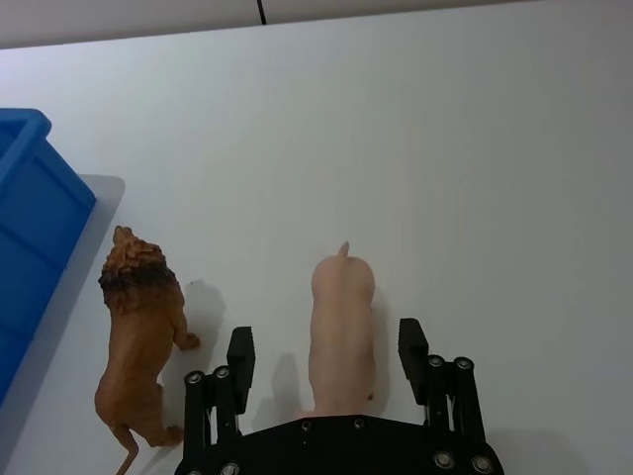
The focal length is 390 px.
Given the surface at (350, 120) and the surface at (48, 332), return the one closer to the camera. The surface at (48, 332)
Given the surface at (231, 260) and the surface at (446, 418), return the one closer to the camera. The surface at (446, 418)
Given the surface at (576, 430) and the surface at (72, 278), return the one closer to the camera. The surface at (576, 430)
